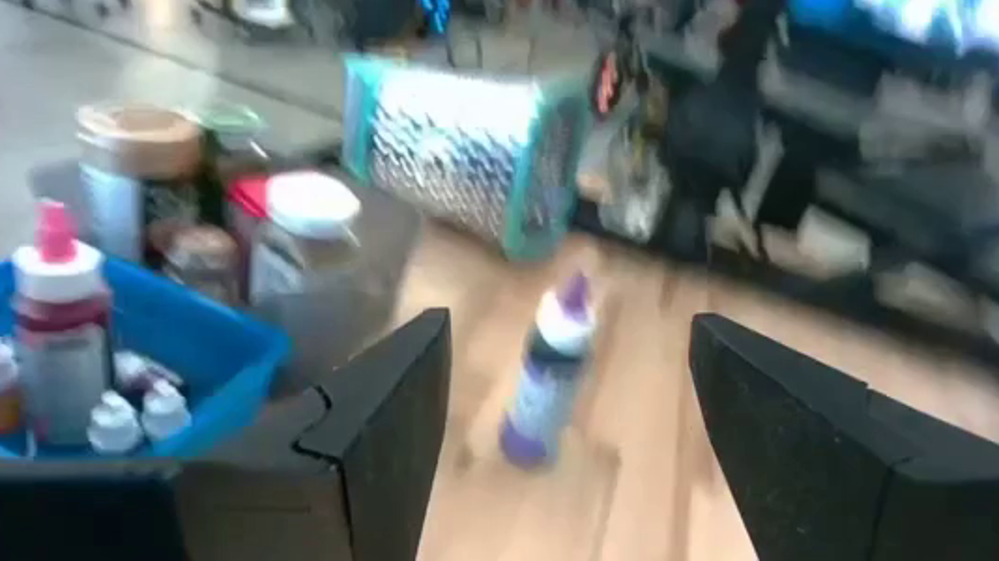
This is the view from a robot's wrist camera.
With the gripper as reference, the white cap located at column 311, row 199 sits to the left.
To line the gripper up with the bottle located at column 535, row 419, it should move 1 millimeter left and 154 millimeters down.
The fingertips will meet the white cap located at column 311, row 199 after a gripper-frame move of 122 millimeters left, 40 millimeters down and 215 millimeters forward.
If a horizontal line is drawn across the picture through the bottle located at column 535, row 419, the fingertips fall above it.
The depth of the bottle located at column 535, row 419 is 330 millimeters.
